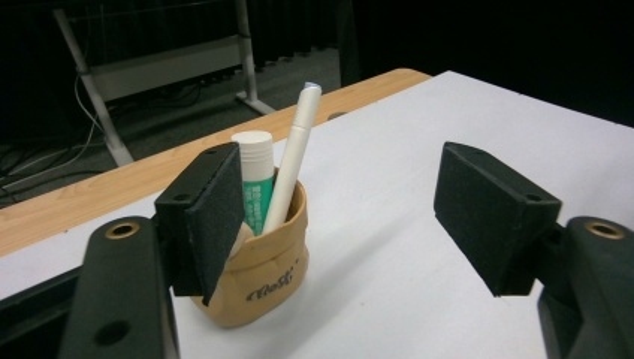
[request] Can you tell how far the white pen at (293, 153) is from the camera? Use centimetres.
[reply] About 20.2 centimetres.
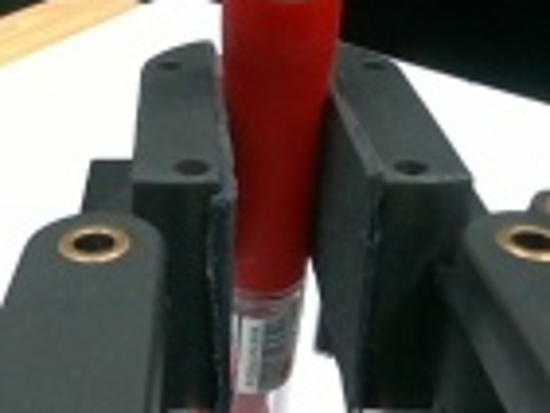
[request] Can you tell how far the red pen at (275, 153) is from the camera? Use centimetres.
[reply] About 10.2 centimetres.
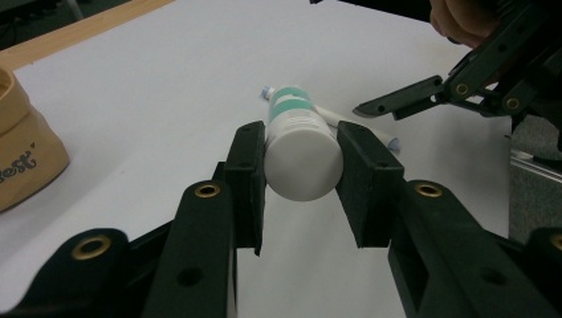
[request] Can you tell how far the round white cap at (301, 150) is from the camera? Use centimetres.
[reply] About 9.5 centimetres.
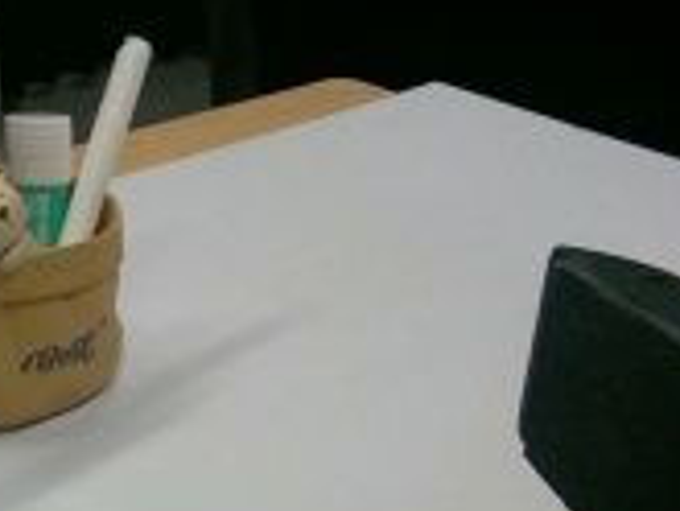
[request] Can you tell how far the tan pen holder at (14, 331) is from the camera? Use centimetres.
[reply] About 30.9 centimetres.
